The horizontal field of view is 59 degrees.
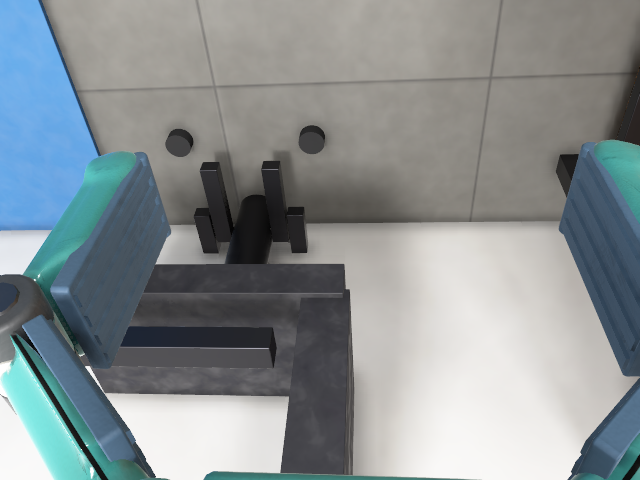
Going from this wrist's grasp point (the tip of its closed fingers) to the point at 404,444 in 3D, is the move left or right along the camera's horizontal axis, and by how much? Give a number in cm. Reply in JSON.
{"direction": "right", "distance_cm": 14.5}

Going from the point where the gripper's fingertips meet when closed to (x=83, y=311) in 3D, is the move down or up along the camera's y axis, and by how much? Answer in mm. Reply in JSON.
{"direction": "down", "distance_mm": 26}

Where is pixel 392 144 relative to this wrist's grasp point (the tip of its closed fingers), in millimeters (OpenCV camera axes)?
(162, -213, 1205)

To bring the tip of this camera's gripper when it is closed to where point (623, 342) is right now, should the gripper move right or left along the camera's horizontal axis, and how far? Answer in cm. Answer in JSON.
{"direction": "right", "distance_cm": 4.7}

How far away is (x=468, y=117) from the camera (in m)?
1.281

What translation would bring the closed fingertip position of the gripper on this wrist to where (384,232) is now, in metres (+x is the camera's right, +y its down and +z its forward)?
(0.158, -0.007, 1.339)

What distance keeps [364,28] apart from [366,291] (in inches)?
22.64

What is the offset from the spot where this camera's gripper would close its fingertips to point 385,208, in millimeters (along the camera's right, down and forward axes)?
(160, -69, 1335)

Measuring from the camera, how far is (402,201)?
1.452m

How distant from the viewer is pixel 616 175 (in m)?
0.112

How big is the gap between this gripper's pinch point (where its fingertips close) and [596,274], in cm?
5.5

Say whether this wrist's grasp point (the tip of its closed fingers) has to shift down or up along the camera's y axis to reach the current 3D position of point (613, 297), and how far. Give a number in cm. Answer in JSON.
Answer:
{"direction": "down", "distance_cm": 2.3}

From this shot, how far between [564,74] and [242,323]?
2.767 ft

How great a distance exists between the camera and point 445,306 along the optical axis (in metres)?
1.275

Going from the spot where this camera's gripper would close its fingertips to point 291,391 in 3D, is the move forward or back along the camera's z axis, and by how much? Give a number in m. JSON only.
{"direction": "forward", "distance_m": 0.663}

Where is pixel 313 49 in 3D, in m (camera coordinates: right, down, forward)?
(-0.014, -0.401, 1.198)

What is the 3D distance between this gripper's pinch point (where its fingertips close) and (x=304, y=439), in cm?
66.7

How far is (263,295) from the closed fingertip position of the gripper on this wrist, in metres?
0.811

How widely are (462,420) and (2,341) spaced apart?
1072mm

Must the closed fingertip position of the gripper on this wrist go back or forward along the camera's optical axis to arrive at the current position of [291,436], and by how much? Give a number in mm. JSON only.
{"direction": "forward", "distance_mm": 612}
